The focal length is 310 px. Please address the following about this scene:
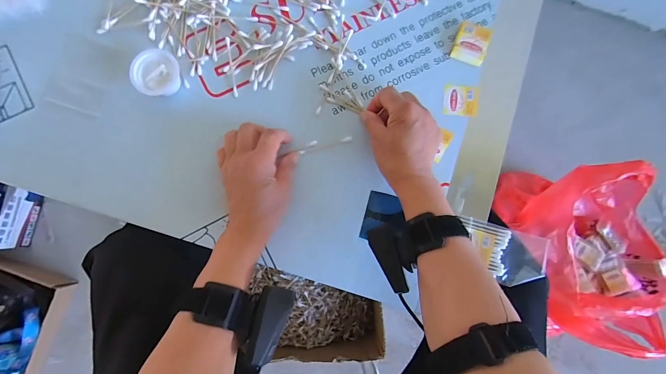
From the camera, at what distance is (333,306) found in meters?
0.72

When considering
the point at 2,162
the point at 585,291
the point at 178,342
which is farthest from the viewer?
the point at 585,291

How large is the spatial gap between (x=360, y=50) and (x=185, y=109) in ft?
0.76

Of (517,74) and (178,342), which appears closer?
(178,342)

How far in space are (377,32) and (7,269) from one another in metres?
0.96

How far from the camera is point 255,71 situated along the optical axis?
387mm

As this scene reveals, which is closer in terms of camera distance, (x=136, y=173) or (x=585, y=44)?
(x=136, y=173)

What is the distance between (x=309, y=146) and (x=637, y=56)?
1.16 meters

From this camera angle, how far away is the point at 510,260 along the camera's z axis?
1.215 ft

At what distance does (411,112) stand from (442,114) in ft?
0.31

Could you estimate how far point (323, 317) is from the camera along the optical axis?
0.71m

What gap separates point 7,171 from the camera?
363 mm

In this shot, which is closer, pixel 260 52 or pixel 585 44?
pixel 260 52

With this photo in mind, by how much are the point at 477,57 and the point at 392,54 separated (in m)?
0.11

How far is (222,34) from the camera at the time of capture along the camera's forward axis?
39.4 centimetres

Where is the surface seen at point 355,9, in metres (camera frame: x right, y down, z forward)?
(0.029, -0.232, 0.409)

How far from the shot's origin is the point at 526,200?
29.31 inches

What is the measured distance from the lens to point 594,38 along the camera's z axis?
0.95 m

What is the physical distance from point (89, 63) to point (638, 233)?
105.0 cm

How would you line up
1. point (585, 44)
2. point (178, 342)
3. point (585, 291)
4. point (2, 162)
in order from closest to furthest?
point (178, 342) < point (2, 162) < point (585, 291) < point (585, 44)

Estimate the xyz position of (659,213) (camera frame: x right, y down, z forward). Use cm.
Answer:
(91.1, 7.5, 87.7)

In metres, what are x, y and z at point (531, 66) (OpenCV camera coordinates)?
(0.652, -0.396, 1.029)

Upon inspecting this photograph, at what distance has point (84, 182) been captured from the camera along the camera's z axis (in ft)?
1.24
